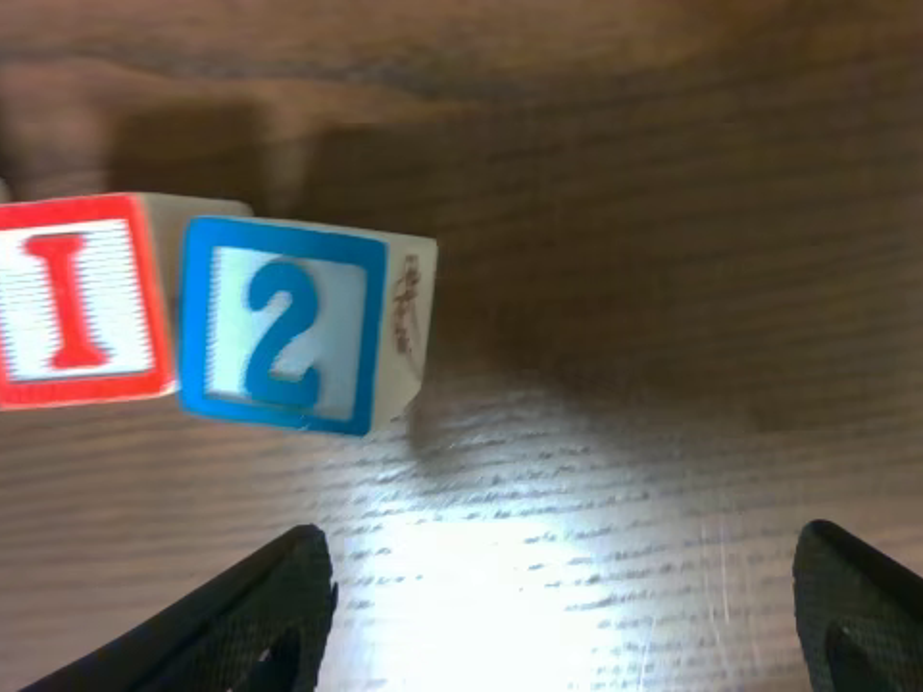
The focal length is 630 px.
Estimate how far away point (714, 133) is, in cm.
11.1
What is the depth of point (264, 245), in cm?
8.6
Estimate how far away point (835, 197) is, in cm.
11.2
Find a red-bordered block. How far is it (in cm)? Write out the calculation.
Location: (62, 291)
Opposite edges: (47, 201), (79, 402)
Size in the image = √((79 − 47)² + (402 − 201)²) = 204 px
Physical size ≈ 2.9 cm
Distance from the camera = focal length × physical size / size in the image = 630 × 2.9 / 204 = 9.0 cm
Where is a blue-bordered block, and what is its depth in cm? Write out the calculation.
Location: (304, 295)
Opposite edges: (291, 427), (313, 225)
Size in the image = √((313 − 291)² + (427 − 225)²) = 203 px
Physical size ≈ 2.9 cm
Distance from the camera = focal length × physical size / size in the image = 630 × 2.9 / 203 = 9.0 cm
